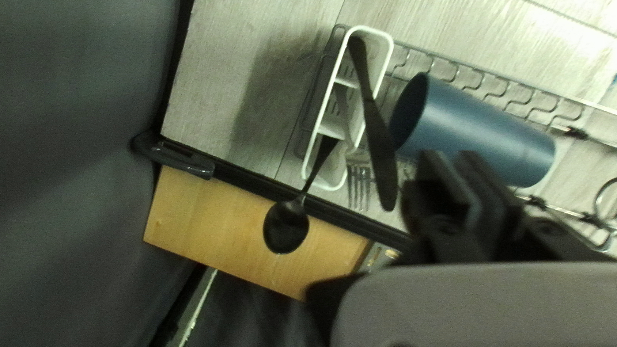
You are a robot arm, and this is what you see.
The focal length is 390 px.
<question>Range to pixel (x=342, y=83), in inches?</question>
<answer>15.2 in</answer>
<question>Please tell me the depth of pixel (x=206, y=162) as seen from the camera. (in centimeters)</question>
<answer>47.9 cm</answer>
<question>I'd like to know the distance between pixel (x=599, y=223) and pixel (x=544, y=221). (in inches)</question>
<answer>18.7 in</answer>
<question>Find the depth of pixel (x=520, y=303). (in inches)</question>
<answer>2.9 in</answer>
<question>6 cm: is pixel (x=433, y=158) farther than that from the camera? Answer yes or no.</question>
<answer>yes</answer>
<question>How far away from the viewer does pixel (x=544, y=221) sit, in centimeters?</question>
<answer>12.2 cm</answer>
